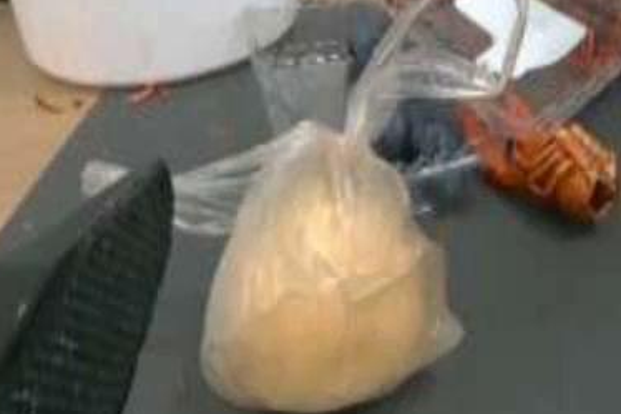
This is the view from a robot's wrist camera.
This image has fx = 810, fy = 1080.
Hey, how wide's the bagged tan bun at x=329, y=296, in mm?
87 millimetres
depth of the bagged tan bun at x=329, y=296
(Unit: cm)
27.4 centimetres
